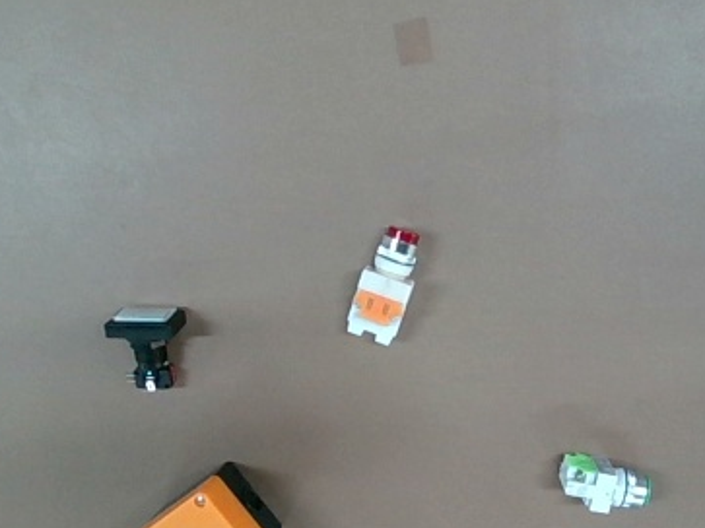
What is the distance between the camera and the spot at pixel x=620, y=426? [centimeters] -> 54.3 centimeters.
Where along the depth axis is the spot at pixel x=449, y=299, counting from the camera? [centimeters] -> Roughly 55.0 centimeters from the viewpoint.
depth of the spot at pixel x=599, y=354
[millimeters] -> The depth is 539 millimeters.
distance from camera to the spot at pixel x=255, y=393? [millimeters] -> About 581 millimeters.
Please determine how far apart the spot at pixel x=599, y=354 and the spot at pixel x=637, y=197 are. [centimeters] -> About 11.7 centimeters, straight-line.
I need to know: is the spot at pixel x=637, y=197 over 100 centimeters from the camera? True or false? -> false
